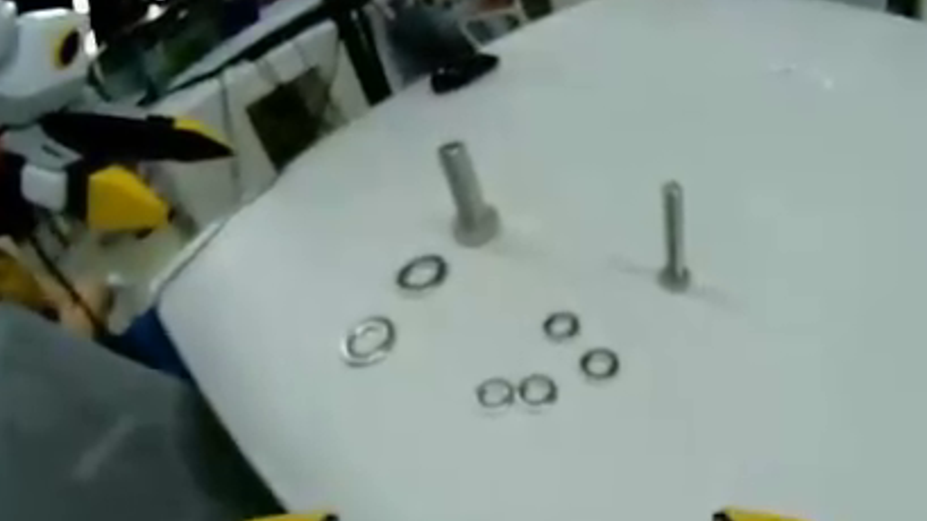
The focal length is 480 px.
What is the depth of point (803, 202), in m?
0.272
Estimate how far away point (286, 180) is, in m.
0.506
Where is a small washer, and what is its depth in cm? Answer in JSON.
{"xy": [370, 340], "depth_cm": 27.7}
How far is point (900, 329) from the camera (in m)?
0.188
